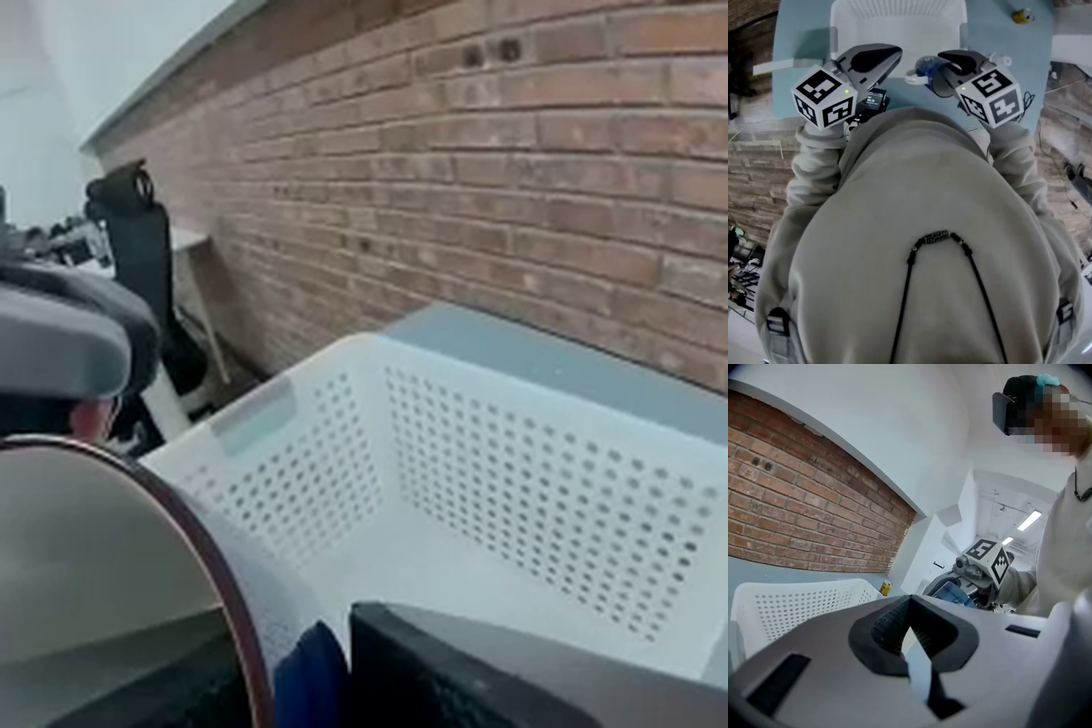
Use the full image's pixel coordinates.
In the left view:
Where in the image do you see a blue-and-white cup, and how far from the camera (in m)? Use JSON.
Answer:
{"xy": [23, 576], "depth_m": 0.106}

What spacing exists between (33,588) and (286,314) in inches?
66.69

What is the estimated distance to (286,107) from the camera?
1146mm

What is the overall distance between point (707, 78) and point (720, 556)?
505 millimetres

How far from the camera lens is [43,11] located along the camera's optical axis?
2499mm

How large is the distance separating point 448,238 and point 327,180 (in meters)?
0.421

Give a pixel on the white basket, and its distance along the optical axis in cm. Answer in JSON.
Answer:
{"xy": [553, 473], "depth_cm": 34.4}

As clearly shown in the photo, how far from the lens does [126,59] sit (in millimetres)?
1568

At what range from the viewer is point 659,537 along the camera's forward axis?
29.3 centimetres

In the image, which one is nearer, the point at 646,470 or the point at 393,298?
the point at 646,470

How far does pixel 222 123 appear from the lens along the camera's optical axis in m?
1.490

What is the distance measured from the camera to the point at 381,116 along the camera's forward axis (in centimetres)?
89.8

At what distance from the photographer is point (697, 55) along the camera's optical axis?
43.5 cm

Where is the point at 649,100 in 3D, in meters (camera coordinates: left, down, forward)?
(-0.354, -0.319, 0.507)

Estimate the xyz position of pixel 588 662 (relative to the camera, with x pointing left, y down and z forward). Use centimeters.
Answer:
(-4.1, 5.3, 7.5)

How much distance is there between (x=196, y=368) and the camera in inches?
67.51

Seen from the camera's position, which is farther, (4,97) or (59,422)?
(4,97)

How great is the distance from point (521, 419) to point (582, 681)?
0.947 feet

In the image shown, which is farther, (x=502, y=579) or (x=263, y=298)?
(x=263, y=298)
